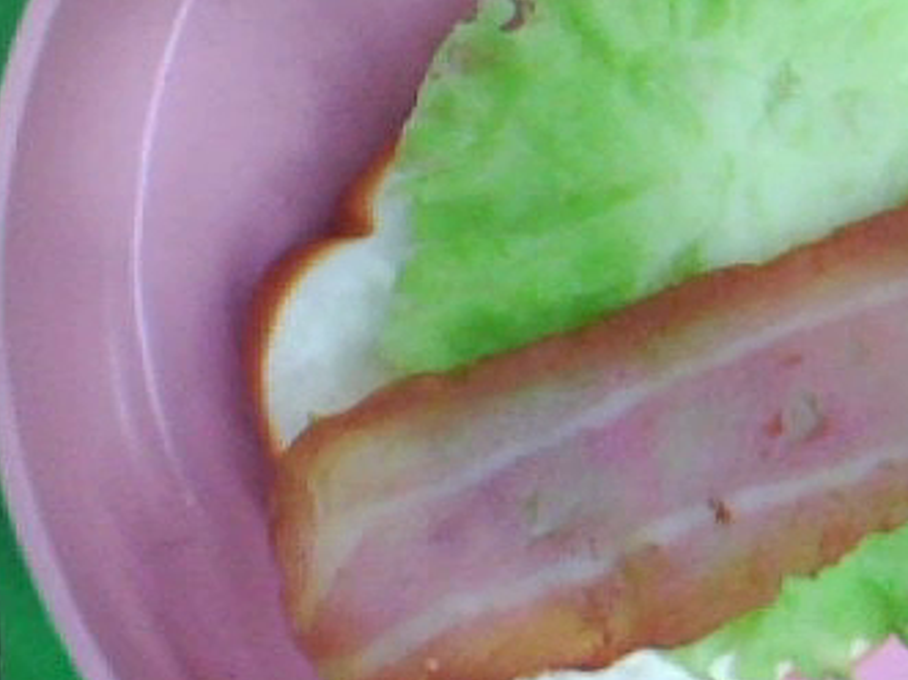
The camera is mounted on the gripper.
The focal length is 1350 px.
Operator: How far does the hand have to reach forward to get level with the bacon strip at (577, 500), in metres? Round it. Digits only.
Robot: 0.06
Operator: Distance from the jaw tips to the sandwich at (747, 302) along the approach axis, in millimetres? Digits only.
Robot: 70
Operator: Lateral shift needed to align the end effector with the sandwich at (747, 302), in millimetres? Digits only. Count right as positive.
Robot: +31
